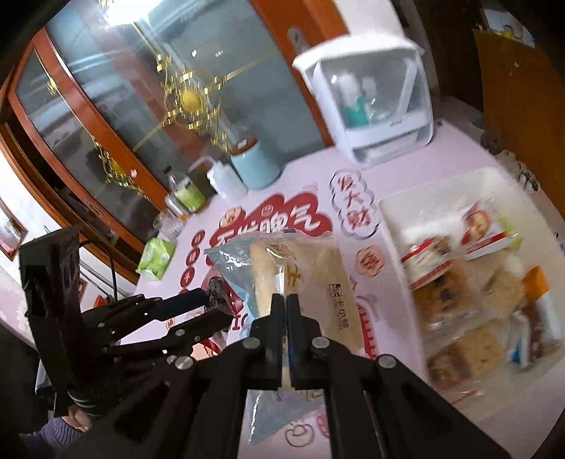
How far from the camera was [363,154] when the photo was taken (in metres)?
0.447

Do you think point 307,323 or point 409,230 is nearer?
point 307,323

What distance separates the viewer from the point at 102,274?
3.941 feet

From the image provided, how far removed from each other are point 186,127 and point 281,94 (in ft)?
1.035

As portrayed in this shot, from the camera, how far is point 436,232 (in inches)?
11.85

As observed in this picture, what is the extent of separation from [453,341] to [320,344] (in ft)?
0.719

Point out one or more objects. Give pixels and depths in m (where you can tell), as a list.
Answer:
- blue-and-clear bread bag [300, 268]
- white bin [423, 191]: 0.272 m

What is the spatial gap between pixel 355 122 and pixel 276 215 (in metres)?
0.289

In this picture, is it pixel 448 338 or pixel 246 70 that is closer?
pixel 448 338

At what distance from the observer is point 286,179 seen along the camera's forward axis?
595 millimetres

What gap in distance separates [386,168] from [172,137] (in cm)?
65.6

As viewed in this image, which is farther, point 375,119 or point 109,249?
point 109,249

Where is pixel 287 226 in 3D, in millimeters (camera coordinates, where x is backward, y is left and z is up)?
(-475, -10, 36)

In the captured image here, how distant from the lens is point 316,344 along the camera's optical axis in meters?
0.079

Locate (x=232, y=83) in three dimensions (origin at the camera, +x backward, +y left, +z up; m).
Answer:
(-0.476, 0.143, 0.453)

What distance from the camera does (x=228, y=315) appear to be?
0.163 meters

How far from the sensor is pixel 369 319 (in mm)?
284

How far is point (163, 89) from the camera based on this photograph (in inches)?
17.87
